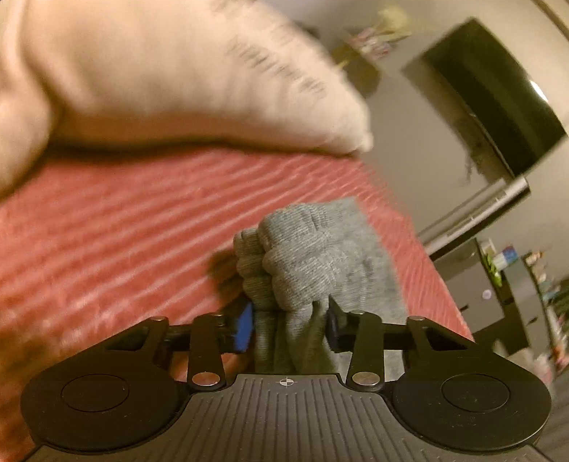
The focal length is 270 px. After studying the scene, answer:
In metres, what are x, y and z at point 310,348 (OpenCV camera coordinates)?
(0.013, 0.058, 0.124)

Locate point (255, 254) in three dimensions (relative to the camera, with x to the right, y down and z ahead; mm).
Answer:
(-17, 13, 151)

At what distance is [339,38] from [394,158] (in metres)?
1.040

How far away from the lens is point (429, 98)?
4.786ft

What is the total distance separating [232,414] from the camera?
4.9cm

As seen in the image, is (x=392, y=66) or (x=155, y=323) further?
(x=392, y=66)

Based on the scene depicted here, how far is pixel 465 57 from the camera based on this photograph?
3.838 feet

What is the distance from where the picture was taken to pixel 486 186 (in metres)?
1.346

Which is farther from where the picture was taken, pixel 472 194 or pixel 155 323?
pixel 472 194

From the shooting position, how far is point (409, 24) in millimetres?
1249

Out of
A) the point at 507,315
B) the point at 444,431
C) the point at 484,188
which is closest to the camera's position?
the point at 444,431

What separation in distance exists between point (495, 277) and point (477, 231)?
11.23 inches

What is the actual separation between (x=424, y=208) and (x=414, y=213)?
8.1cm

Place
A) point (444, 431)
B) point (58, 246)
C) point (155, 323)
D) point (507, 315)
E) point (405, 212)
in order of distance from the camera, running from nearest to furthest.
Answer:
point (444, 431)
point (155, 323)
point (58, 246)
point (507, 315)
point (405, 212)

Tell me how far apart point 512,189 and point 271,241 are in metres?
1.592

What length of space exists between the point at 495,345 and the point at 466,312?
33.1cm

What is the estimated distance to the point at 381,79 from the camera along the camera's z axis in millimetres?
1621

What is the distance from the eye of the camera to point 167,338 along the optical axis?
8.3 cm

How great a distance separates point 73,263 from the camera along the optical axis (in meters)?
0.124

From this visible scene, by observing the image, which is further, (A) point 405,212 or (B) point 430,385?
(A) point 405,212

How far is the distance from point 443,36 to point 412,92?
520 mm

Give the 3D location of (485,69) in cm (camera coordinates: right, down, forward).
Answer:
(127.3, -104.3, 111.3)

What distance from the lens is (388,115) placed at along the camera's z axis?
1.656m
